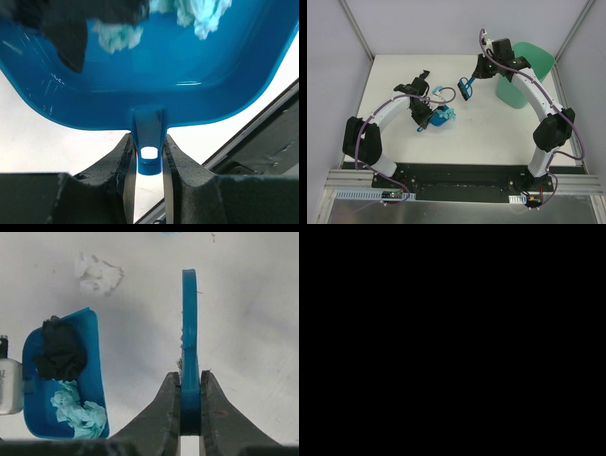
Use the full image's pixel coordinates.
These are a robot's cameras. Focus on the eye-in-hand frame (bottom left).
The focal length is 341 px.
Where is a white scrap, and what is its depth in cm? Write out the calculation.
Location: (98, 274)
Opposite edges: (87, 293), (103, 260)
Span in the image = √((103 − 87)² + (293 − 260)²) = 37 px
True span ≈ 5.0 cm
Depth = focal length × true span / span in the image = 341 × 5.0 / 37 = 46.1 cm
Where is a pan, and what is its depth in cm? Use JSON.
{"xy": [39, 405], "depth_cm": 35.5}
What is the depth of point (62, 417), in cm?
31.7
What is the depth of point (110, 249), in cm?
43.7
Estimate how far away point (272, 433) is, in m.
0.364
